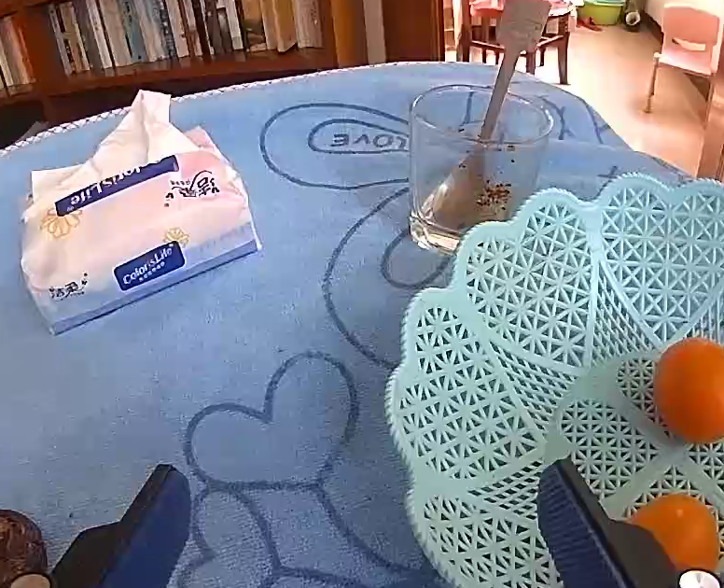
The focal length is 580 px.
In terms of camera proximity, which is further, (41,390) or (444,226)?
(444,226)

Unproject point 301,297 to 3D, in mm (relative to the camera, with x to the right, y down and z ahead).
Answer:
(-30, 2, 283)

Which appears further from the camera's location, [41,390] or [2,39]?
[2,39]

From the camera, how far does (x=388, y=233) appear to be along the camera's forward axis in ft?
1.047

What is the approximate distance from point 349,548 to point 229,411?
0.080 metres

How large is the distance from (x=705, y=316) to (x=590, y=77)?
2928 millimetres

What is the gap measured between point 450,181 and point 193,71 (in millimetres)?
1118

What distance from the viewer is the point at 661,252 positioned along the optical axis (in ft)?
0.771

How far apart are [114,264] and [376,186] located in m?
0.167

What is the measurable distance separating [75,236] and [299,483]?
0.557 ft

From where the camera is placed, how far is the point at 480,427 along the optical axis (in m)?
0.205

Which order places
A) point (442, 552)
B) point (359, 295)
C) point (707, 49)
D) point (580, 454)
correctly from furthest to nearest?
point (707, 49) > point (359, 295) > point (580, 454) > point (442, 552)

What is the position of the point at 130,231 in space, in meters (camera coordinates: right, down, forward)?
(-0.117, -0.033, 0.274)

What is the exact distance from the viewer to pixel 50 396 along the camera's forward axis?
9.68 inches

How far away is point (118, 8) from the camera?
117.5cm

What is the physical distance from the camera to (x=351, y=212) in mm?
338

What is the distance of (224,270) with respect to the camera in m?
0.306

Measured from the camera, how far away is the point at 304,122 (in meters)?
0.404

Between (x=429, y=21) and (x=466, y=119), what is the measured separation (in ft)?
3.477

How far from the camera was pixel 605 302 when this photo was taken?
24.1 cm

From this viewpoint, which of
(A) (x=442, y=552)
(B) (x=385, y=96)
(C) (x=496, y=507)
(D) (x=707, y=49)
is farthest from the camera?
(D) (x=707, y=49)

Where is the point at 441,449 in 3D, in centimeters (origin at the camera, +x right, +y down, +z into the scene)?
(2.7, 5.2, 18.7)

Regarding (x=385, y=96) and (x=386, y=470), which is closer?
(x=386, y=470)
